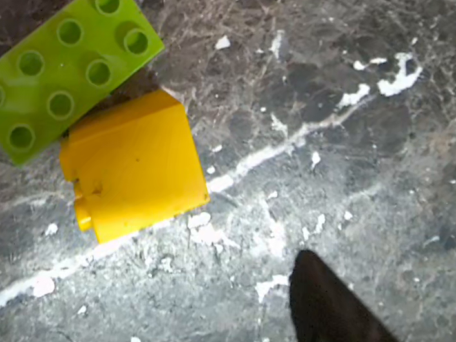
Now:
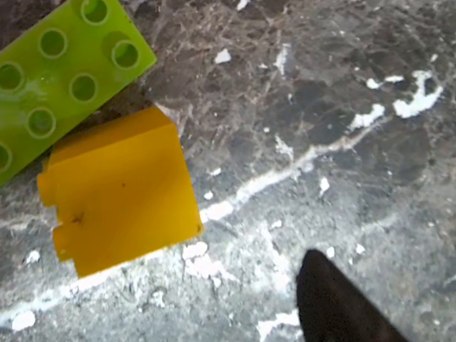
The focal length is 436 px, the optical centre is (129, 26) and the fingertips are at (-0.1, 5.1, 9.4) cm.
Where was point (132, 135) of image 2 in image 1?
[141, 116]
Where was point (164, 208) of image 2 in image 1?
[173, 182]
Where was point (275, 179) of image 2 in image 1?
[271, 154]
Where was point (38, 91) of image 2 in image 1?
[57, 76]
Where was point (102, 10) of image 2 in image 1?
[115, 1]
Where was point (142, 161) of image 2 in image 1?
[152, 139]
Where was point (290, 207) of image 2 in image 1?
[285, 179]
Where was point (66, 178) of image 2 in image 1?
[83, 155]
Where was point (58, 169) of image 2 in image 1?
[76, 147]
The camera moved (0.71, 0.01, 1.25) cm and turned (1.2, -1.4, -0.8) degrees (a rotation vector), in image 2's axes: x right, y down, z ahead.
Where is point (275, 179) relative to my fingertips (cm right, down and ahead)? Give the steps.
Same point in image 1: (271, 154)
Lens distortion: small, but non-square pixels can throw off triangulation
Depth ≈ 16.2 cm
Right of the camera ≈ 5.4 cm
Down from the camera ≈ 5.4 cm
From the fingertips = (right, down, depth) - fingertips = (5.4, 5.4, 16.2) - (-0.1, 5.1, 9.4) = (5.5, 0.3, 6.8) cm
Would the fingertips close on that exact spot? no
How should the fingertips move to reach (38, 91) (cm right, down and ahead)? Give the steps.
Same point in image 1: (57, 76)
Lens distortion: small
With the camera's turn undone = (57, 76) rotated by (-1.2, 1.4, 0.8) degrees = (67, 84)
Shift in x = 67 - 38 = 29 px
Pixels from centre = 67 - 129 = -62 px
Depth = (focal length × move right - pixels from centre × move ahead) / shift = (436 × 0.71 - (-62) × 1.25) / 29 = (309.56 - (-77.5)) / 29 = 387.06 / 29 = 13.3 cm
Right of the camera = (x - centre x) × depth / focal length = (38 - 129) × 13.3 / 436 = -2.8 cm
Down from the camera = (y - centre y) × depth / focal length = (91 - 26) × 13.3 / 436 = 2.0 cm
From the fingertips = (right, down, depth) - fingertips = (-2.8, 2.0, 13.3) - (-0.1, 5.1, 9.4) = (-2.7, -3.1, 3.9) cm
Would the fingertips close on that exact spot? no
